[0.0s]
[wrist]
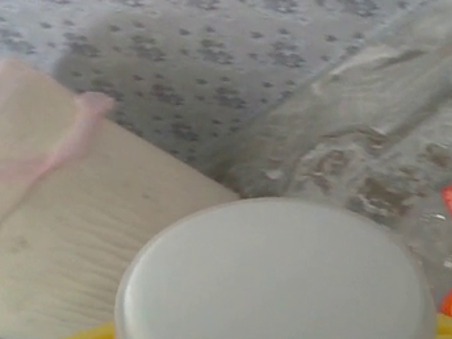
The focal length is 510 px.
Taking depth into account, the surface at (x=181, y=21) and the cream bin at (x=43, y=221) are twenty-nine centimetres apart.
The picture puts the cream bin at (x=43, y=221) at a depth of forty-two centimetres.
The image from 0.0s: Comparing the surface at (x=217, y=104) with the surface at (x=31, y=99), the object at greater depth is the surface at (x=217, y=104).
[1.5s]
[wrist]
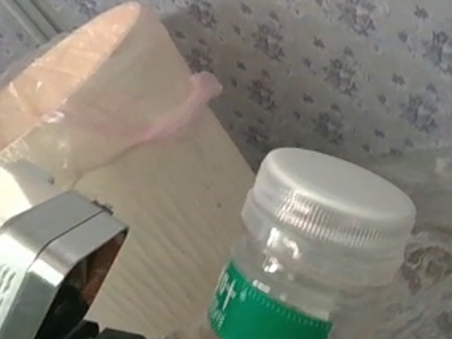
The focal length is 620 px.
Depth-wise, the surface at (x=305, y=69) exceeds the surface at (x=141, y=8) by fifteen centimetres.
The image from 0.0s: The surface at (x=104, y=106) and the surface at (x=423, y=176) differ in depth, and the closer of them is the surface at (x=423, y=176).
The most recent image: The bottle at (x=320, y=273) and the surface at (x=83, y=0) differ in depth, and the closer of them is the bottle at (x=320, y=273).
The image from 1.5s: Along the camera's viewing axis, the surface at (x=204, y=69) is seventy-seven centimetres out.
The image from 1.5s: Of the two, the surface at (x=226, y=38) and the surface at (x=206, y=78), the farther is the surface at (x=226, y=38).
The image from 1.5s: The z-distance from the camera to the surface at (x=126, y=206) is forty-seven centimetres.
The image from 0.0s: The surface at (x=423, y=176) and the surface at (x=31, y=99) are thirty-four centimetres apart.
